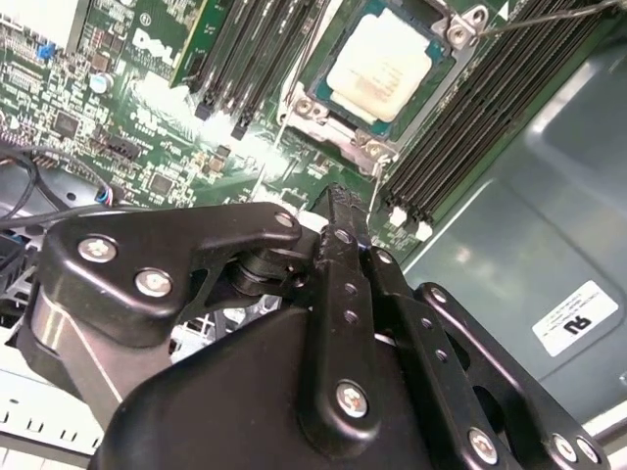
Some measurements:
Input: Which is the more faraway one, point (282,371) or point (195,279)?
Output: Point (195,279).
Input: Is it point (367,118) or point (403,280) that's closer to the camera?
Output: Point (403,280).
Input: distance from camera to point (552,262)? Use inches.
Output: 6.6 inches.
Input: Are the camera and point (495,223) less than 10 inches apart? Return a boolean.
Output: True
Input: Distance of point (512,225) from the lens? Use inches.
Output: 7.8 inches.
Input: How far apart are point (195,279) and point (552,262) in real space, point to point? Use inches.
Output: 6.0 inches.
